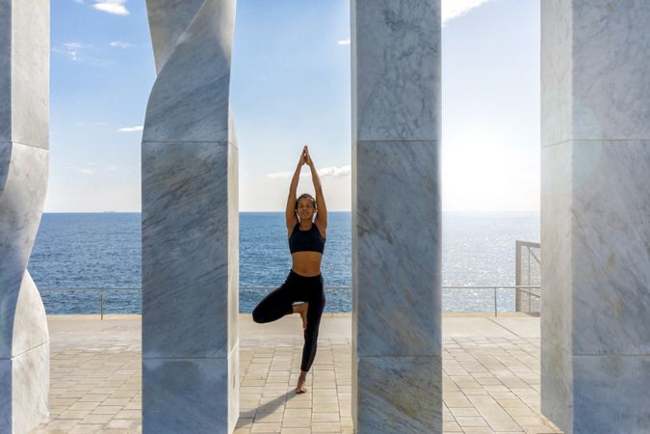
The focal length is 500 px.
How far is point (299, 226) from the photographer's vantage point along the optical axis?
17.6 feet

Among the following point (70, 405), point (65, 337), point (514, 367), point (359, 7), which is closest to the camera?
point (359, 7)

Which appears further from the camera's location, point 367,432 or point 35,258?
point 35,258

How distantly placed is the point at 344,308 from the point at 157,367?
3924 cm

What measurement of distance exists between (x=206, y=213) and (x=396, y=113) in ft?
6.00

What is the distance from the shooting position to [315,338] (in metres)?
5.42

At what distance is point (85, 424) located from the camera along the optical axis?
15.4 ft

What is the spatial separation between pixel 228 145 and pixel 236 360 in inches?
80.3

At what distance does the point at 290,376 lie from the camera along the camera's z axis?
19.7 feet

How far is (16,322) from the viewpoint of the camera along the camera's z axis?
468 centimetres

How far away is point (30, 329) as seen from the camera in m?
4.87

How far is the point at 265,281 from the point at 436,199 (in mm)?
51094

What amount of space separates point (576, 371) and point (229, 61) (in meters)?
4.07

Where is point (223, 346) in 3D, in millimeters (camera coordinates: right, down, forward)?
(-871, 1116, 4336)

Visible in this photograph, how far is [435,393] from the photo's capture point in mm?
4273

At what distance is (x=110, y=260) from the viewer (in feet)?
229

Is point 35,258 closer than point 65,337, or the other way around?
point 65,337

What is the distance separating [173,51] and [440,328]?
3326 mm

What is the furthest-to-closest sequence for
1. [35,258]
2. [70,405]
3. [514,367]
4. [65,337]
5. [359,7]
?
[35,258] → [65,337] → [514,367] → [70,405] → [359,7]

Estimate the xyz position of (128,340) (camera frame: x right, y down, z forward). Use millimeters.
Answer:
(-2958, 1863, 7578)

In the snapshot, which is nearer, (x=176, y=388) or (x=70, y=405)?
(x=176, y=388)

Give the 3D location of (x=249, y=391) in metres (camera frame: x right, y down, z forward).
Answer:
(-0.83, 1.92, 5.57)

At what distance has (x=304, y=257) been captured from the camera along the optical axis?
17.3 feet
